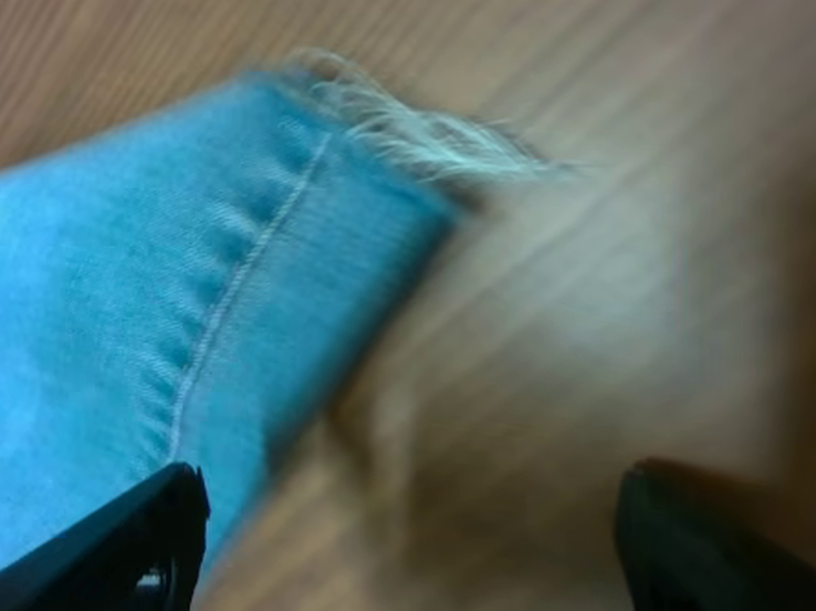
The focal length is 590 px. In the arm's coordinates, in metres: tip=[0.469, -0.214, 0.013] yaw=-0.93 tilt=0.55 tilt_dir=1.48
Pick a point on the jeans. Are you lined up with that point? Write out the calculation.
Jeans: at (110, 312)
Going straight down, the gripper lands at: (452, 458)
Gap right in the picture: about -0.088 m
Gap up in the picture: about 0.023 m
Picture right, in the arm's axes = (cos(yaw), sin(yaw)) = (cos(-0.93), sin(-0.93)) = (0.598, -0.802)
Picture up, in the arm's axes = (-sin(yaw), cos(yaw)) = (0.802, 0.598)
Move = gap right * picture right + gap up * picture up = -0.088 * (0.598, -0.802) + 0.023 * (0.802, 0.598) = (-0.034, 0.084) m
Target = tip + move = (0.469, -0.214) + (-0.034, 0.084) = (0.435, -0.130) m
Distance to move = sqrt((-0.034)^2 + 0.084^2) = 0.091 m
Lined up (within 0.02 m)? 0.091 >= 0.02, so no
